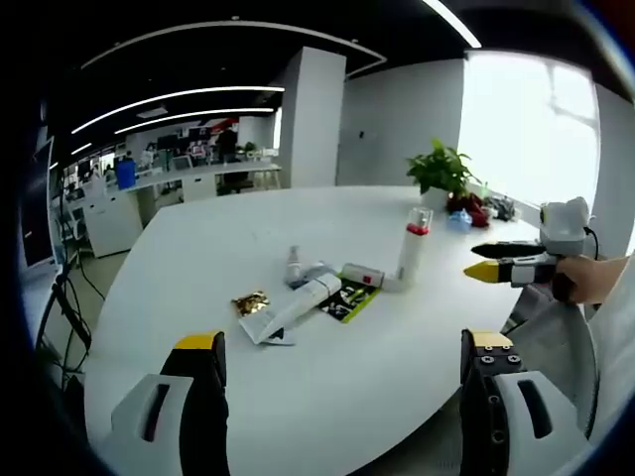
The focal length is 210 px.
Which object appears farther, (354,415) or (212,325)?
(212,325)

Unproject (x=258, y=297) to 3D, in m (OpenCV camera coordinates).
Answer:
(-0.146, 0.098, 0.354)

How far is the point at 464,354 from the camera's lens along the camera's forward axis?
0.084m

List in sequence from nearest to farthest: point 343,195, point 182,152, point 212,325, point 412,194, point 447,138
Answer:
1. point 212,325
2. point 343,195
3. point 412,194
4. point 447,138
5. point 182,152

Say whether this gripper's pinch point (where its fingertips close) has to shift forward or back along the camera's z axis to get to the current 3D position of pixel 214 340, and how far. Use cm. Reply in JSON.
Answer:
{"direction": "back", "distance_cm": 3.8}

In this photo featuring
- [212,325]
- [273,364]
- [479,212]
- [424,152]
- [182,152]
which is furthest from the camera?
[182,152]

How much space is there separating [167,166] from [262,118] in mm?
3000

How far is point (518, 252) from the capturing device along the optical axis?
9.30 inches

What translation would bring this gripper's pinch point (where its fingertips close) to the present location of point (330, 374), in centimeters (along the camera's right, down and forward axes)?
(-0.8, 12.0, 11.2)

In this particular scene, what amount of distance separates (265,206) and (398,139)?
2431 mm

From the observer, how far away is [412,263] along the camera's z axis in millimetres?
398

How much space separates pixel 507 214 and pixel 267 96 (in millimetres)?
6029

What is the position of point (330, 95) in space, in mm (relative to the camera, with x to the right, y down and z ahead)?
(-110, -2065, 2393)

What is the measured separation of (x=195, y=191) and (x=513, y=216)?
2989 mm

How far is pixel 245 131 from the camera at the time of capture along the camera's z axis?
4918 millimetres

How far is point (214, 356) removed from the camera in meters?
0.076

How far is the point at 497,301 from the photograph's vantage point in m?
0.375

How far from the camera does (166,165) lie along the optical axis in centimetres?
334.2

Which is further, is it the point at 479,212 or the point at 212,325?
the point at 479,212

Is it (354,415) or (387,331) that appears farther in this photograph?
(387,331)

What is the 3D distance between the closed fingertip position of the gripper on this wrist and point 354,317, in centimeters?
22.7

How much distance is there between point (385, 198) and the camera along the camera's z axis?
3.781 ft

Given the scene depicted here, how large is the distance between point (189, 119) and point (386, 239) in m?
6.187

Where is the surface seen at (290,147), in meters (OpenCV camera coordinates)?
(-0.657, -1.308, 2.574)

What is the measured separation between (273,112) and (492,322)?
654.1 centimetres

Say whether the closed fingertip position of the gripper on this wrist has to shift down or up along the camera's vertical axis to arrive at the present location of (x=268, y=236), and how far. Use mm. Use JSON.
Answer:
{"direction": "up", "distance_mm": 72}

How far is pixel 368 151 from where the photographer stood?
3.056 m
